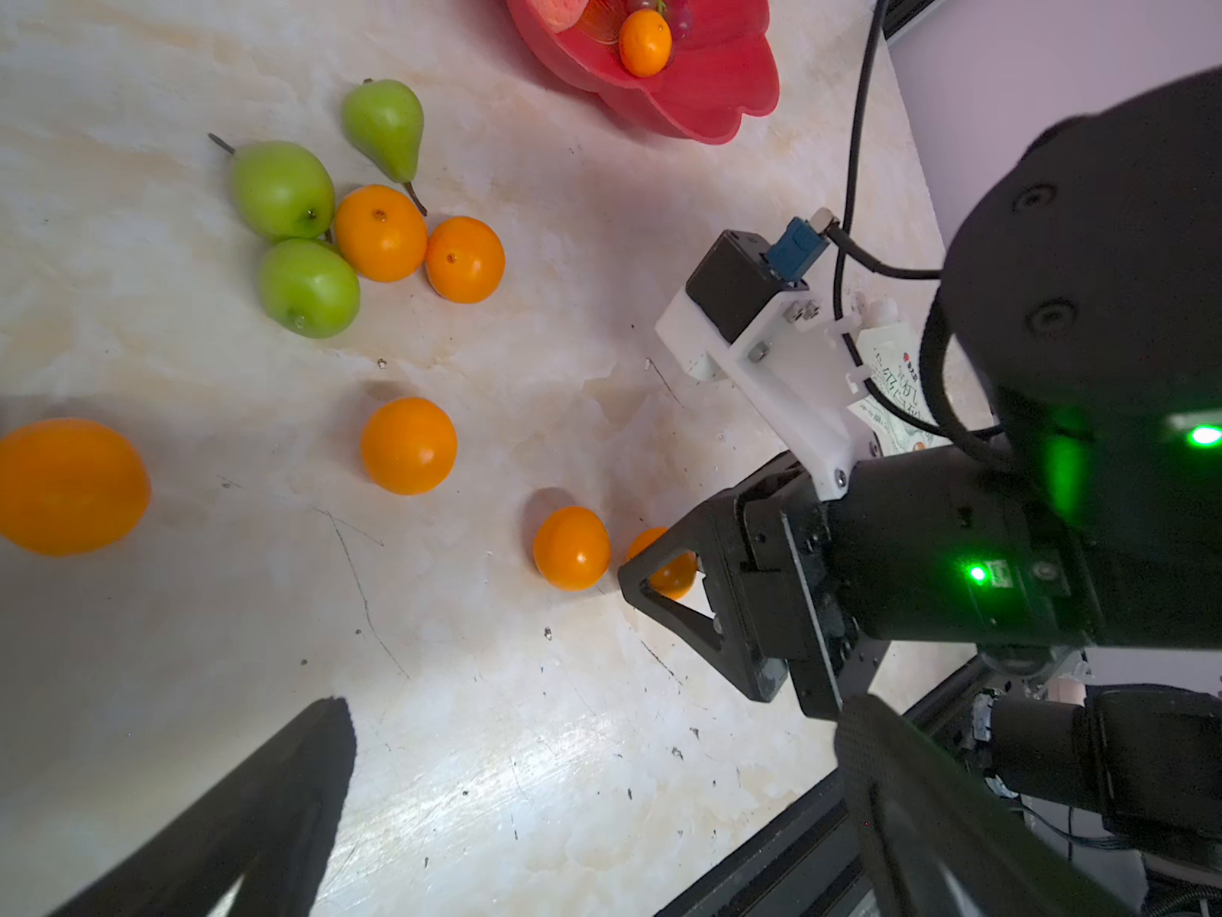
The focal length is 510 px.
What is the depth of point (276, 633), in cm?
16.5
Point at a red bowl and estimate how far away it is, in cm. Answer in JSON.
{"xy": [717, 84], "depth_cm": 34.2}
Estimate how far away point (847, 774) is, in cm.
9.2
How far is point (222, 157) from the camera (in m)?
0.186
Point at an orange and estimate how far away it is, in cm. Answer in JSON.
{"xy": [60, 479], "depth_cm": 12.3}
